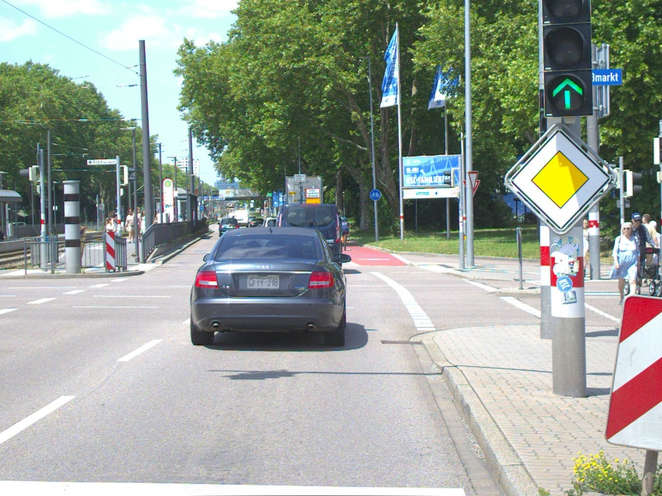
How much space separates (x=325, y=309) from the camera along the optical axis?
15756 millimetres

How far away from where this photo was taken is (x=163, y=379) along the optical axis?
1353 cm

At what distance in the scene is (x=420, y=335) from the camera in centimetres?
1881

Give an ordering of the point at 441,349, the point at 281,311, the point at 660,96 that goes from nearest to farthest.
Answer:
the point at 281,311 → the point at 441,349 → the point at 660,96

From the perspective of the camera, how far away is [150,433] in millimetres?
10221

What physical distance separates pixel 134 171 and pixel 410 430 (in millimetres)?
34951

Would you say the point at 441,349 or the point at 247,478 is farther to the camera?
the point at 441,349

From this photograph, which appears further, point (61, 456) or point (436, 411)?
point (436, 411)

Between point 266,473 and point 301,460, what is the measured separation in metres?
0.44

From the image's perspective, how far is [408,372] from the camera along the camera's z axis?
1435 centimetres

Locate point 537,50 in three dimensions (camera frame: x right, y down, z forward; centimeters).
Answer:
(855, -814, 5878)

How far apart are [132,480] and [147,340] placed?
30.6ft

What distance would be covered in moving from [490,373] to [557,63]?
45347mm

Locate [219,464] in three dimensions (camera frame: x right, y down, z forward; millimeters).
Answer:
(-696, 1352, 8883)

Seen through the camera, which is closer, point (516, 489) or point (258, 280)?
point (516, 489)

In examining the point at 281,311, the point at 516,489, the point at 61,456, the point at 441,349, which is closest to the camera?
the point at 516,489

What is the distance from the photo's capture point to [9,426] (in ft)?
34.0

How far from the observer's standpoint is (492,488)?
825 cm

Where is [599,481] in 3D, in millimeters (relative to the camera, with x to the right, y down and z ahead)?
(1379, 1191, 7306)

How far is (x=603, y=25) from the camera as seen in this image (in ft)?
168

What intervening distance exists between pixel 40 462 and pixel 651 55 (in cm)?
4398

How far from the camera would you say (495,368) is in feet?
46.9

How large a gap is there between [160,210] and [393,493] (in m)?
52.2
